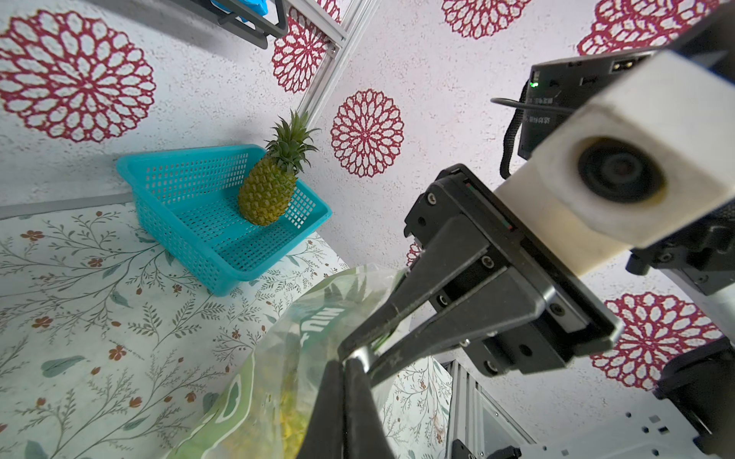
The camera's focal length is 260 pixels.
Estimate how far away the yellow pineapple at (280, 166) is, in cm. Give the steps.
Actual size: about 26.4 cm
Edge pixels: (251, 222), (307, 115)
Apparent size = sqrt((307 - 251)^2 + (222 - 115)^2) = 121 px
Distance from the camera = focal length * actual size / apparent size = 260 * 26.4 / 121 = 56.7 cm
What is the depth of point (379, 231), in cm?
72.7
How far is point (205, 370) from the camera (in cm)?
34.6
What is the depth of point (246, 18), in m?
0.316
